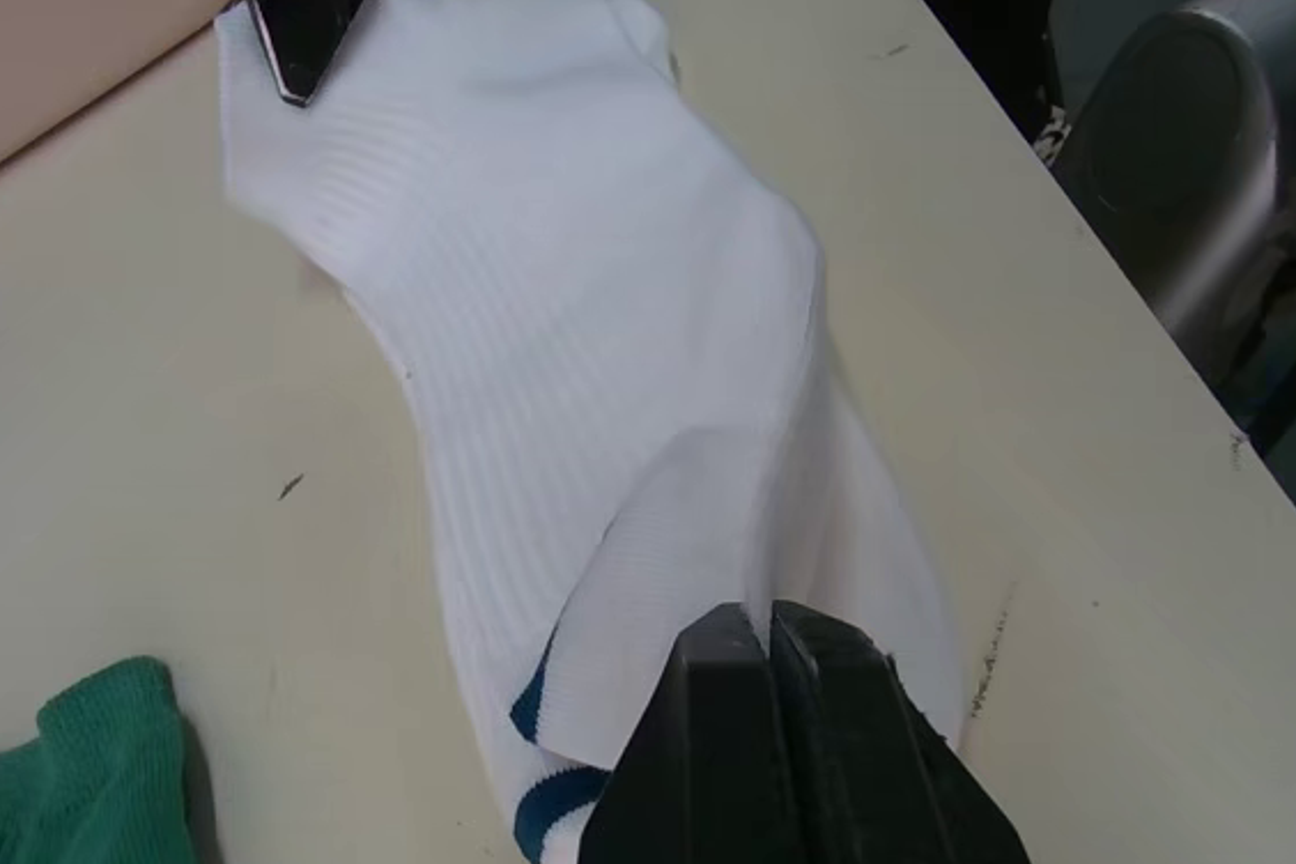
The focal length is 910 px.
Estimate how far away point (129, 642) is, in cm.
20.5
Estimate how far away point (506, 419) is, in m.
0.171
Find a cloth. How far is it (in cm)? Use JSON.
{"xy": [577, 281], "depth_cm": 17.9}
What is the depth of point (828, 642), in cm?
7.9
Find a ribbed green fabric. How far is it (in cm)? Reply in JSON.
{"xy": [67, 853], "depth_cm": 17.0}
